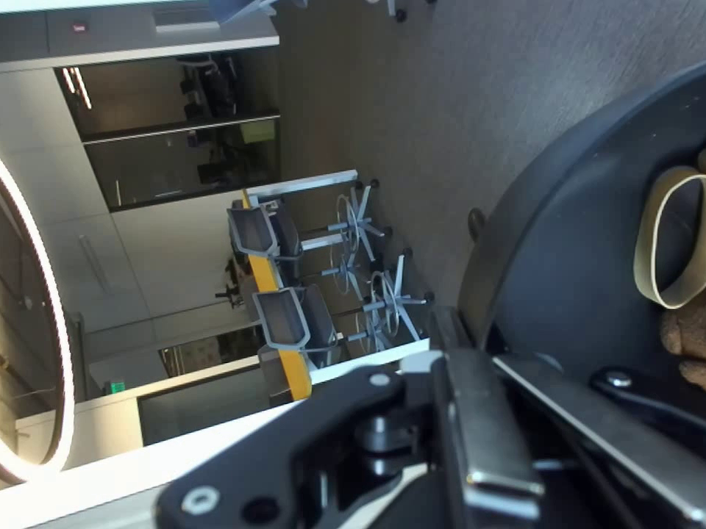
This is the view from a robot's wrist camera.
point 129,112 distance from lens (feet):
18.5
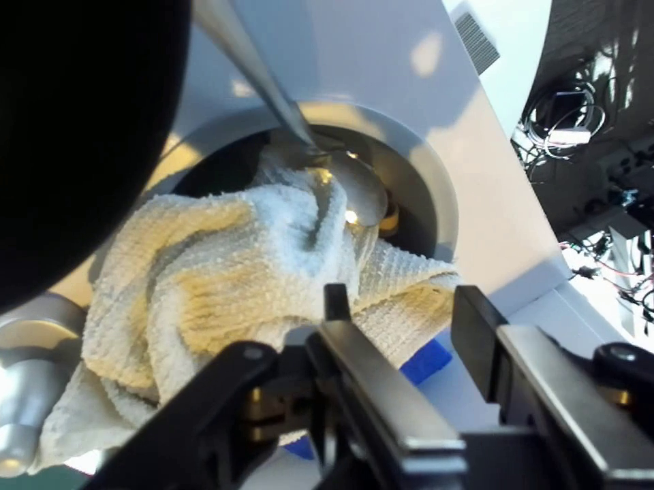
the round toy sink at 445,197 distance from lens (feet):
0.8
